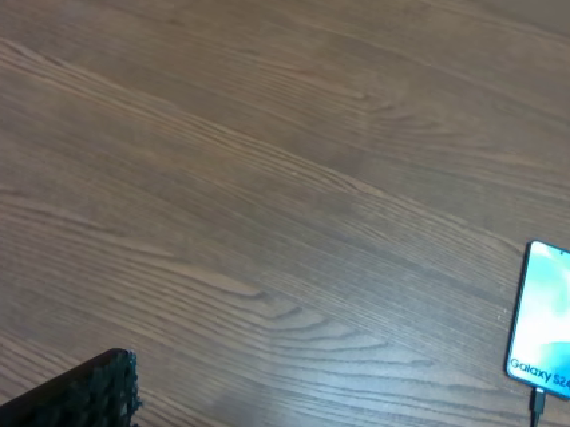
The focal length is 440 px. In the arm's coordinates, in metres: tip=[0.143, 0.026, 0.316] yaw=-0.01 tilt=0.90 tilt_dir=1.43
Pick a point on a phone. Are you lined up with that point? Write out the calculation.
Phone: at (549, 329)
Where the gripper would land if lowered straight down: (282, 408)
Gap right in the picture ≈ 0.268 m
Gap up in the picture ≈ 0.079 m
Picture right, in the arm's axes = (cos(yaw), sin(yaw)) = (cos(-0.01), sin(-0.01)) = (1.000, -0.010)
Picture up, in the arm's axes = (-sin(yaw), cos(yaw)) = (0.010, 1.000)
Move = gap right × picture right + gap up × picture up = 0.268 × (1.000, -0.010) + 0.079 × (0.010, 1.000) = (0.269, 0.076) m
New position = tip + move = (0.143, 0.026) + (0.269, 0.076) = (0.412, 0.102) m
Distance to move = √(0.269² + 0.076²) = 0.280 m
Lined up (within 0.02 m)? 0.280 ≥ 0.02, so no
